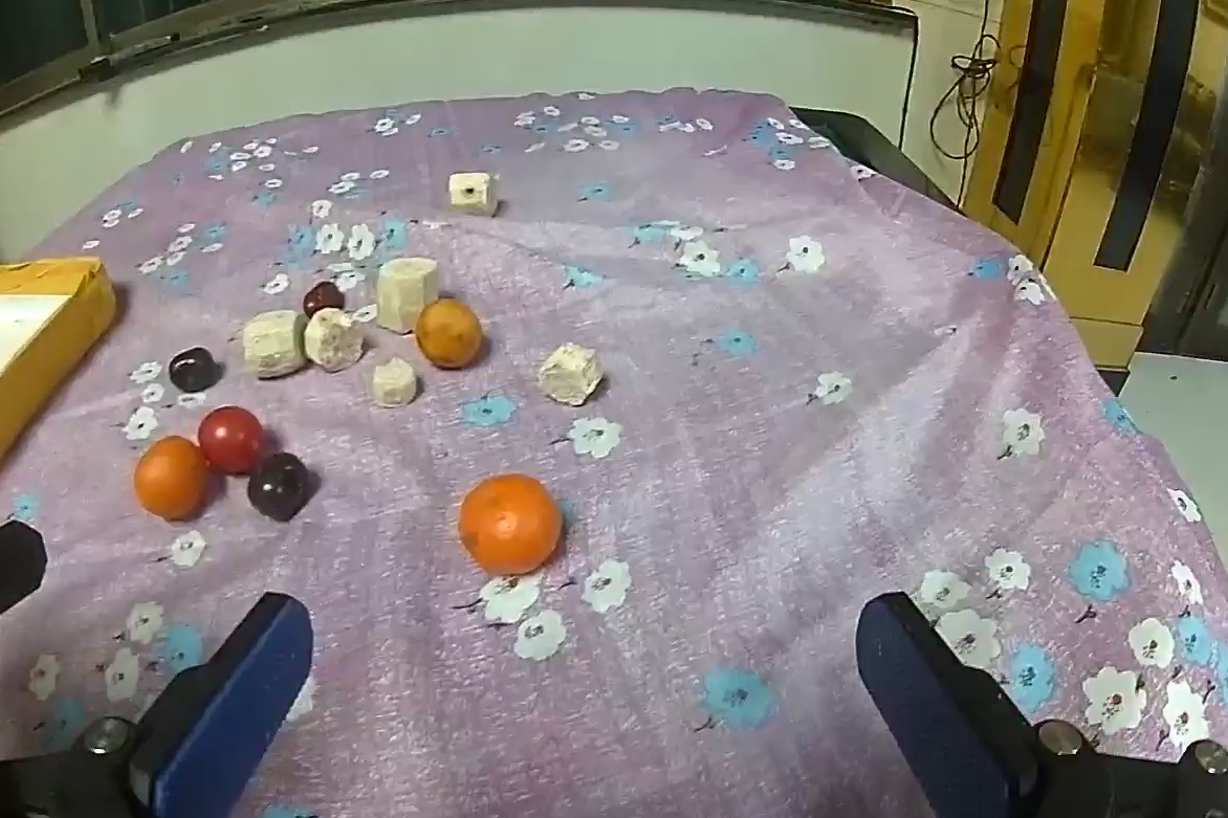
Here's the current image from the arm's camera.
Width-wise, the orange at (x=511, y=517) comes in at 1.3 inches.
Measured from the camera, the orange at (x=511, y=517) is 8.0 inches away.
